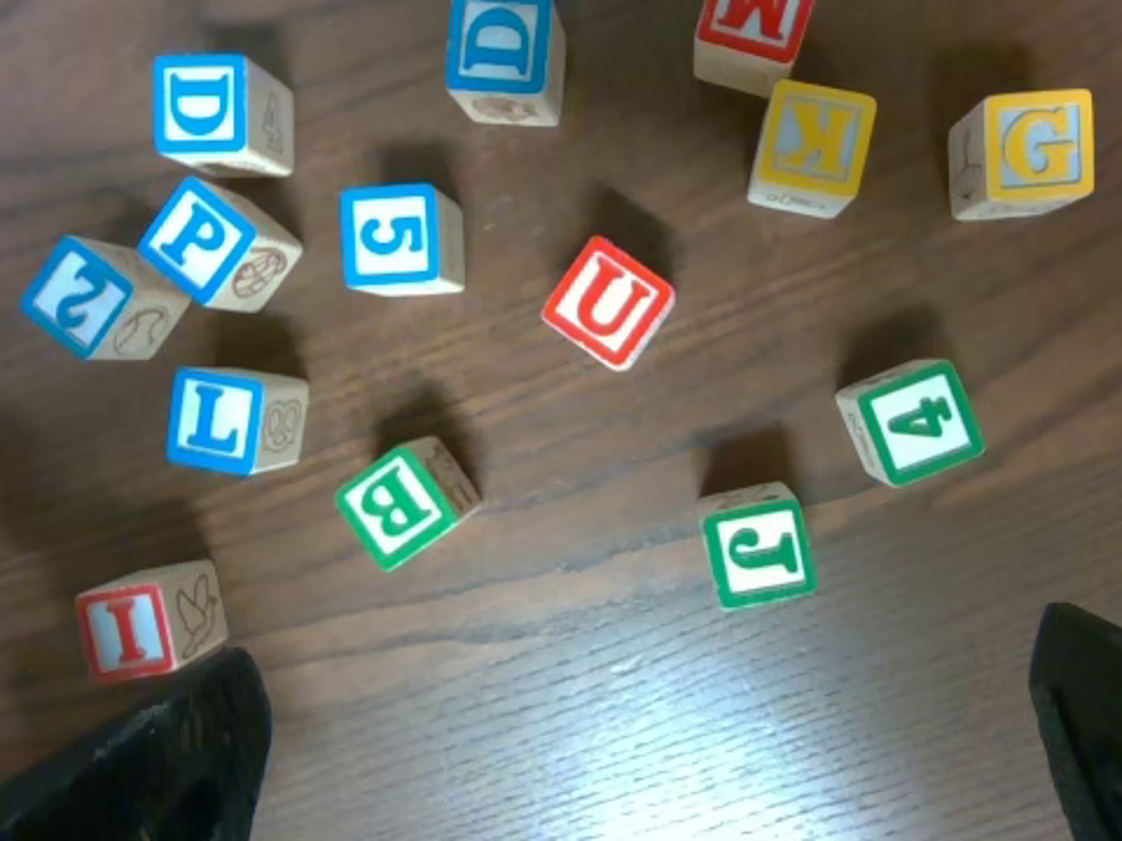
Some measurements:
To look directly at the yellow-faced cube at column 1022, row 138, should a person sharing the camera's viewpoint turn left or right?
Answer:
Right.
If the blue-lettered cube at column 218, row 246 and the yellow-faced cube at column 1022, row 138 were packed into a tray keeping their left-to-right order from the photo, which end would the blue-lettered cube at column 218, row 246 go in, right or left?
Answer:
Left.
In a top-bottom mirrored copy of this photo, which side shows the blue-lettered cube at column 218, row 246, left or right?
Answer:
Left.
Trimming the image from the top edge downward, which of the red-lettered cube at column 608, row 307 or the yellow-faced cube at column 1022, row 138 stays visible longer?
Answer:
The red-lettered cube.
